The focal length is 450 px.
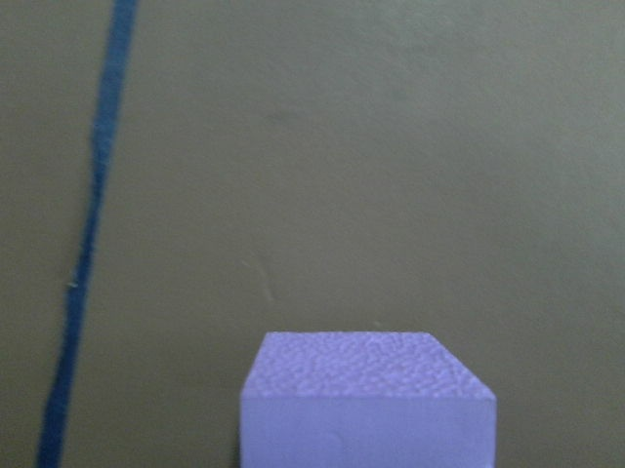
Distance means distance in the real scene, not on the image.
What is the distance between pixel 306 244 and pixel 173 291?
57 mm

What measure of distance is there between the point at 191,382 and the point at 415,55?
15.9 centimetres

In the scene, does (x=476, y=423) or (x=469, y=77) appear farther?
(x=469, y=77)

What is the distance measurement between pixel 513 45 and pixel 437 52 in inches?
1.17

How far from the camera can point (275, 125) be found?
18.1 cm

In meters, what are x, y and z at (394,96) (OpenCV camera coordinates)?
(0.032, -0.055, 0.180)

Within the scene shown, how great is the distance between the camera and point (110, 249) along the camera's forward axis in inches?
7.19

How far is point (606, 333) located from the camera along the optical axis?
177 mm

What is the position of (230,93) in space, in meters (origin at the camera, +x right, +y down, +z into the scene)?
(-0.033, -0.056, 0.182)

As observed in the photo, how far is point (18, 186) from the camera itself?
0.184 metres

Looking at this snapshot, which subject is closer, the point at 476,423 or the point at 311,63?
the point at 476,423

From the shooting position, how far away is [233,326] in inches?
7.13

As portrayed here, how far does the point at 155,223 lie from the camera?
0.182m

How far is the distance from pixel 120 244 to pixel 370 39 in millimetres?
130

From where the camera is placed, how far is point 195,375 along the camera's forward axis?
0.181 m

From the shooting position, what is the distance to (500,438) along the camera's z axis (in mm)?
178

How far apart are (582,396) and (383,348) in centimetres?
9.9

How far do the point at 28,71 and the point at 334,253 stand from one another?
0.478 ft

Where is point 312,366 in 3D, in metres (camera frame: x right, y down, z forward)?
(0.000, 0.033, 0.111)

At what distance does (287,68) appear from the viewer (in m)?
0.181
